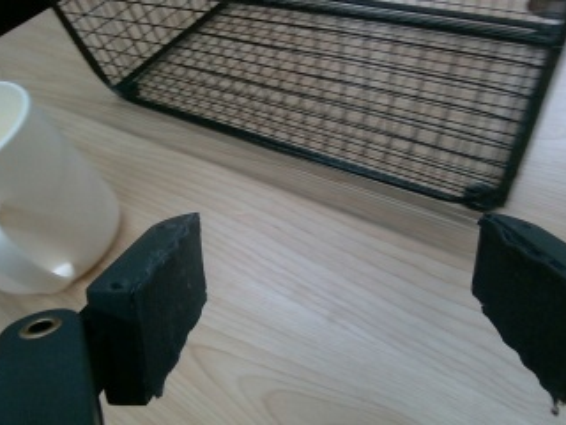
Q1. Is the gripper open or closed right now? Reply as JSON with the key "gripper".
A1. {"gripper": "open"}

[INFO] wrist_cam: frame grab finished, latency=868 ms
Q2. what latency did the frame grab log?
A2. The logged latency was 868 ms.

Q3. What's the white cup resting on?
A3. The white cup is on a light wood-grain surface.

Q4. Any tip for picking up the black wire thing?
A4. Grip it by one of the thicker rim wires rather than the thin mesh, so it doesn't bend or snag.

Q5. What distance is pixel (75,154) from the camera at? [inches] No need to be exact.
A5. 9 inches

